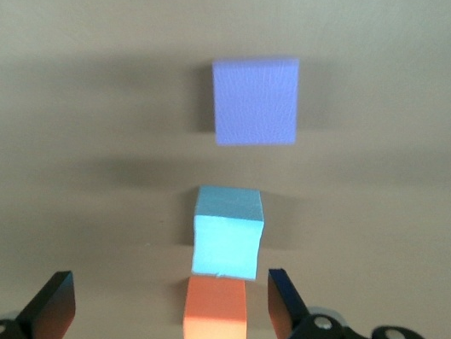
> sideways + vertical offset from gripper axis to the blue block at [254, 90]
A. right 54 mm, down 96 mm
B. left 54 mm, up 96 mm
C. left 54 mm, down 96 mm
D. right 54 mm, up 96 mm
D. right 54 mm, up 96 mm
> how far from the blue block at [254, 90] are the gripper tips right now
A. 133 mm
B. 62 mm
A. 133 mm
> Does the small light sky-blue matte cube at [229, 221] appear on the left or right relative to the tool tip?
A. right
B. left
A. right
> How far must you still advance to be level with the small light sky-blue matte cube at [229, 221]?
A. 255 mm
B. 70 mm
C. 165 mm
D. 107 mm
D. 107 mm
